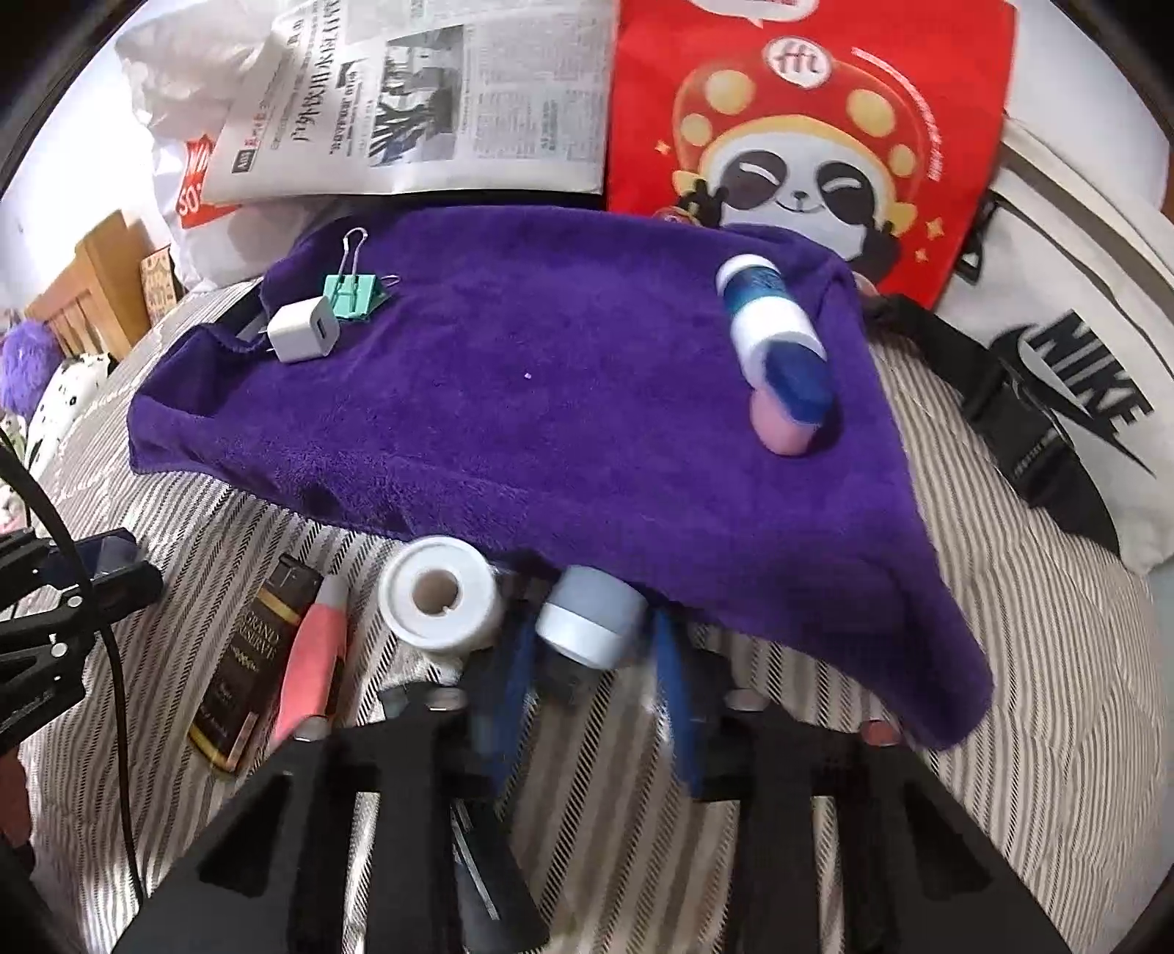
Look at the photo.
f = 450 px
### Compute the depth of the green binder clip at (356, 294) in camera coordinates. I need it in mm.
206 mm

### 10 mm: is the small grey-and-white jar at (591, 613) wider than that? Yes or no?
yes

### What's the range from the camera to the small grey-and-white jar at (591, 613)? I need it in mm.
107 mm

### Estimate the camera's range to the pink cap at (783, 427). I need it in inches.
5.9 in

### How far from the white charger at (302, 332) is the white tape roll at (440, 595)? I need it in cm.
16.5 cm

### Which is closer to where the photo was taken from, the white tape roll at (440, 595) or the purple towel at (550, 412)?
the white tape roll

